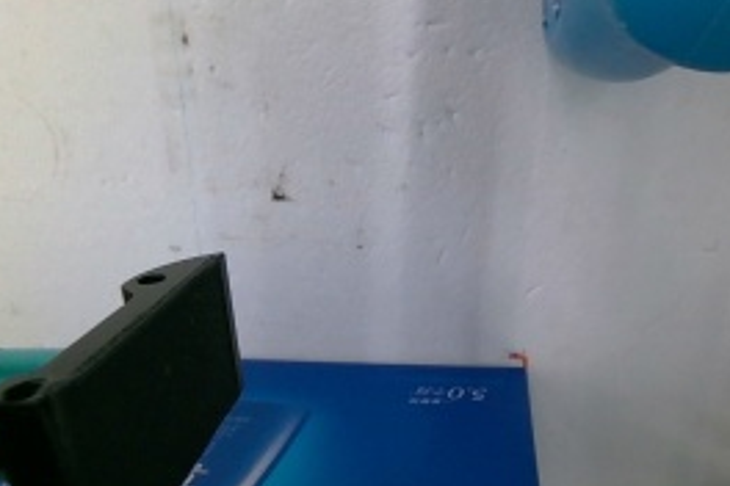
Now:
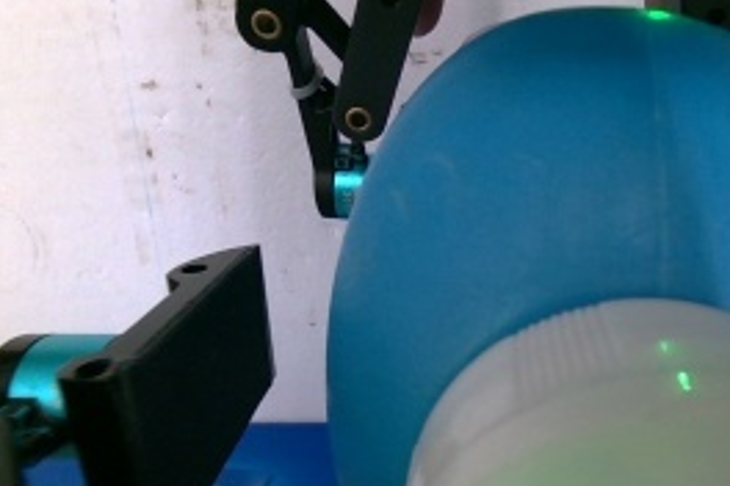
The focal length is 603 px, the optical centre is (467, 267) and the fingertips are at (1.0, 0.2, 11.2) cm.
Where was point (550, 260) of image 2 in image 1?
out of view
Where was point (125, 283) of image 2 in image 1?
[152, 193]
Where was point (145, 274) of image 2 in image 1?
[175, 183]
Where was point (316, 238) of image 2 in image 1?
[369, 144]
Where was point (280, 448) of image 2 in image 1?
[316, 386]
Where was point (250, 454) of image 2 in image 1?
[282, 390]
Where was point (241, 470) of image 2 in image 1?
[273, 404]
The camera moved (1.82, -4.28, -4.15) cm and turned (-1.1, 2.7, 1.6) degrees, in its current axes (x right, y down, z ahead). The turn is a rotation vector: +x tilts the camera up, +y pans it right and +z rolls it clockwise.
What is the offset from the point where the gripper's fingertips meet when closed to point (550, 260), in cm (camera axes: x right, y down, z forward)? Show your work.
In image 1: out of view, so can't triangulate
Depth by eye ≈ 6.3 cm
Right of the camera = (x - centre x) * depth / focal length = (550 - 467) * 6.3 / 603 = 0.9 cm
Down from the camera = (y - centre y) * depth / focal length = (260 - 267) * 6.3 / 603 = -0.1 cm
From the fingertips = (right, down, depth) - fingertips = (0.9, -0.1, 6.3) - (1.0, 0.2, 11.2) = (-0.1, -0.3, -4.9) cm
Between the fingers? maybe
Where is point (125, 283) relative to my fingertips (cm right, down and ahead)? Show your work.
In image 1: (152, 193)
Lens distortion: small
Without the rotation = (152, 193) rotated by (1.1, -2.7, -1.6) degrees = (112, 189)
Shift in y = 189 - 283 = -94 px
Pixels from centre = 189 - 267 = -78 px
Depth = (focal length * move down - pixels from centre * move ahead) / shift = (603 * (-4.28) - (-78) * (-4.15)) / (-94) = (-2580.84 - 323.7) / (-94) = -2904.54 / (-94) = 30.9 cm
Right of the camera ≈ -17.7 cm
Down from the camera ≈ 0.8 cm
From the fingertips = (right, down, depth) - fingertips = (-17.7, 0.8, 30.9) - (1.0, 0.2, 11.2) = (-18.7, 0.6, 19.7) cm
Between the fingers? no
